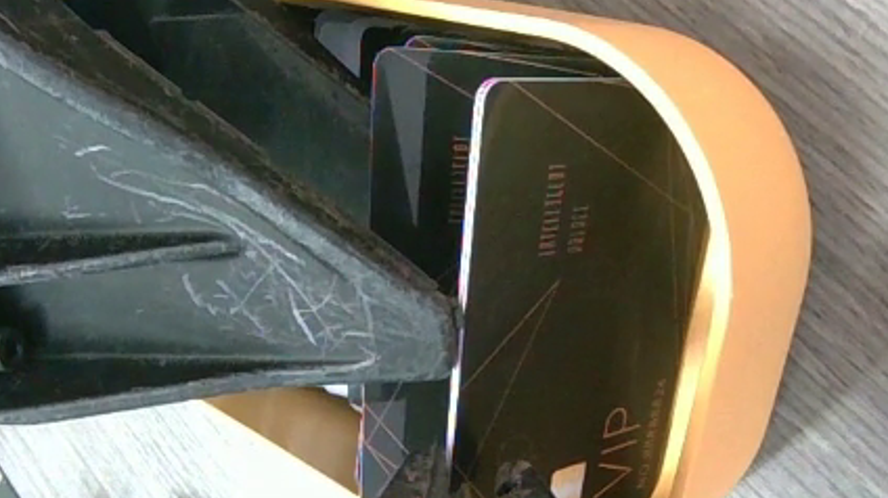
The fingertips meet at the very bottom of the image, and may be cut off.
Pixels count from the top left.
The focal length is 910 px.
<question>how much further does the gripper need to advance to be level with the thin dark credit card seen at column 587, row 227</question>
<answer>approximately 2.2 cm</answer>
<question>Say whether the thin dark credit card seen at column 587, row 227 is left of the gripper. Write 1 for yes and 0 for no.</question>
<answer>0</answer>
